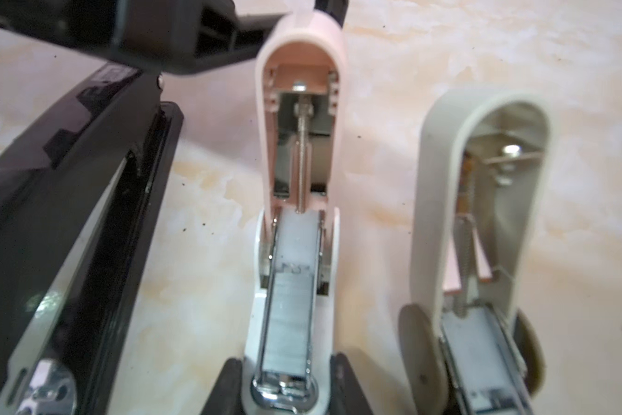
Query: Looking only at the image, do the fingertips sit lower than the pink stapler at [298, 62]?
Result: Yes.
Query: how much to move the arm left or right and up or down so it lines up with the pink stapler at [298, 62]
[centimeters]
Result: 0.5 centimetres right, then 8.1 centimetres up.
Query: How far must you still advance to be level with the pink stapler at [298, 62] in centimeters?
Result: 1.7 centimetres.
